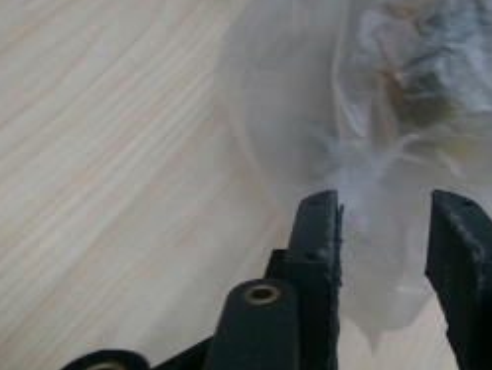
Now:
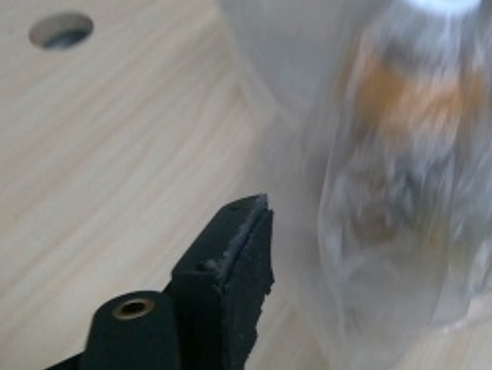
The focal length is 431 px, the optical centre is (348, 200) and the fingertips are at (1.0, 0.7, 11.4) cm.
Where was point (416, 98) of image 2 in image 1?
out of view
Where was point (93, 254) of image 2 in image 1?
[20, 162]
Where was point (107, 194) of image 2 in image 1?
[41, 91]
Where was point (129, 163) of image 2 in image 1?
[71, 55]
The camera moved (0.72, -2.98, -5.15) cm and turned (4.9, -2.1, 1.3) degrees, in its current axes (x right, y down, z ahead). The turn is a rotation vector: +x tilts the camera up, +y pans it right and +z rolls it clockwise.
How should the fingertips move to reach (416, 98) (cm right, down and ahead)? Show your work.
Same point in image 1: out of view, so can't triangulate
Depth ~ 15.8 cm
Right of the camera = (x - centre x) * depth / focal length = (416 - 348) * 15.8 / 431 = 2.5 cm
Down from the camera = (y - centre y) * depth / focal length = (98 - 200) * 15.8 / 431 = -3.7 cm
Offset = (right, down, depth) - fingertips = (2.5, -3.7, 15.8) - (1.0, 0.7, 11.4) = (1.5, -4.4, 4.4) cm
Would the fingertips close on that exact spot? no
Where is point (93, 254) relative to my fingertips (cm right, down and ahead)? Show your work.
Same point in image 1: (20, 162)
Lens distortion: small
Corrected for the turn = (20, 162) rotated by (-4.9, 2.1, -1.3) degrees = (45, 207)
Parallax in x = 45 - 93 = -48 px
Pixels from centre = 45 - 348 = -303 px
Depth = (focal length * move right - pixels from centre * move ahead) / parallax = (431 * 0.72 - (-303) * (-5.15)) / (-48) = (310.32 - 1560.45) / (-48) = -1250.13 / (-48) = 26.0 cm
Right of the camera = (x - centre x) * depth / focal length = (93 - 348) * 26.0 / 431 = -15.4 cm
Down from the camera = (y - centre y) * depth / focal length = (254 - 200) * 26.0 / 431 = 3.3 cm
Offset = (right, down, depth) - fingertips = (-15.4, 3.3, 26.0) - (1.0, 0.7, 11.4) = (-16.4, 2.6, 14.6) cm
Would the fingertips close on that exact spot? no
